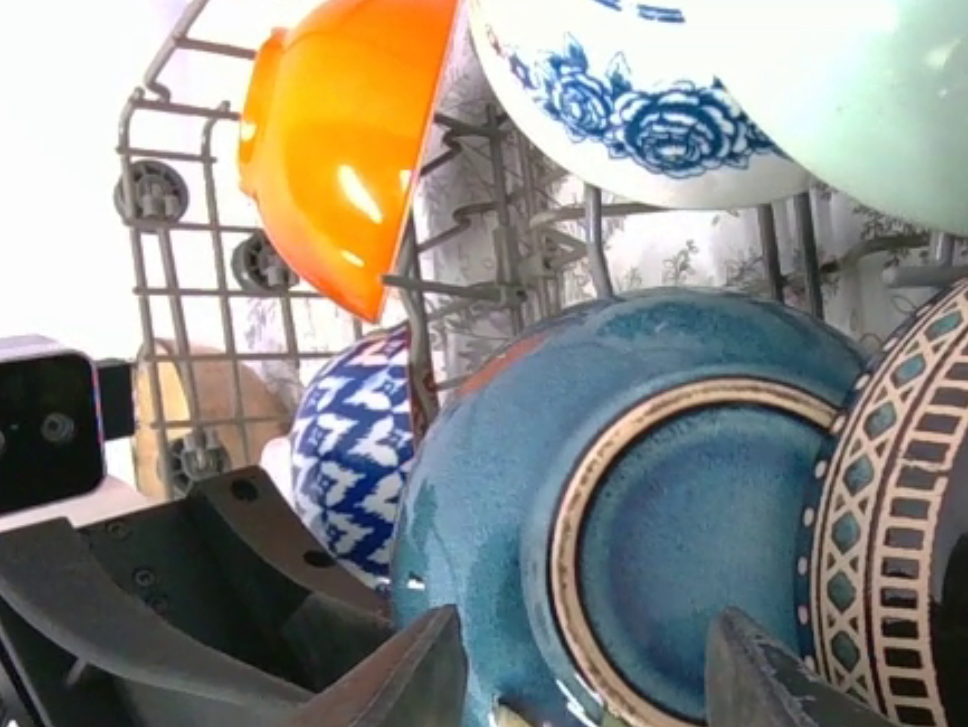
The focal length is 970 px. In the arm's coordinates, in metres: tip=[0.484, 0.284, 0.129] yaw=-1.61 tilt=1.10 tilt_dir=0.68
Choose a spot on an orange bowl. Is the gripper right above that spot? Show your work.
Orange bowl: at (345, 77)
Spot straight below the gripper: (640, 614)
Error right in the image ≈ -0.172 m
Error up in the image ≈ 0.127 m
Image right, in the arm's axes = (cos(yaw), sin(yaw)) = (cos(-1.61), sin(-1.61)) = (-0.039, -0.999)
Image up, in the arm's axes = (-sin(yaw), cos(yaw)) = (0.999, -0.039)
Move = error right · image right + error up · image up = -0.172 · (-0.039, -0.999) + 0.127 · (0.999, -0.039) = (0.134, 0.167) m
Goal = tip + move = (0.484, 0.284) + (0.134, 0.167) = (0.618, 0.451) m
Length of the move = √(0.134² + 0.167²) = 0.214 m
Lined up (within 0.02 m)? 0.214 ≥ 0.02, so no
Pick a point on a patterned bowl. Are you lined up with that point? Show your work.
Patterned bowl: at (602, 506)
Spot straight below the gripper: (640, 614)
Error right in the image ≈ -0.008 m
Error up in the image ≈ 0.017 m
Image right, in the arm's axes = (cos(yaw), sin(yaw)) = (cos(-1.61), sin(-1.61)) = (-0.039, -0.999)
Image up, in the arm's axes = (-sin(yaw), cos(yaw)) = (0.999, -0.039)
Move = error right · image right + error up · image up = -0.008 · (-0.039, -0.999) + 0.017 · (0.999, -0.039) = (0.017, 0.007) m
Goal = tip + move = (0.484, 0.284) + (0.017, 0.007) = (0.501, 0.291) m
Length of the move = √(0.017² + 0.007²) = 0.018 m
Lined up (within 0.02 m)? 0.018 < 0.02, so yes
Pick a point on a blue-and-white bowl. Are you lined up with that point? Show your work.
Blue-and-white bowl: at (352, 430)
Spot straight below the gripper: (640, 614)
Error right in the image ≈ -0.158 m
Error up in the image ≈ 0.022 m
Image right, in the arm's axes = (cos(yaw), sin(yaw)) = (cos(-1.61), sin(-1.61)) = (-0.039, -0.999)
Image up, in the arm's axes = (-sin(yaw), cos(yaw)) = (0.999, -0.039)
Move = error right · image right + error up · image up = -0.158 · (-0.039, -0.999) + 0.022 · (0.999, -0.039) = (0.028, 0.157) m
Goal = tip + move = (0.484, 0.284) + (0.028, 0.157) = (0.512, 0.441) m
Length of the move = √(0.028² + 0.157²) = 0.159 m
Lined up (within 0.02 m)? 0.159 ≥ 0.02, so no
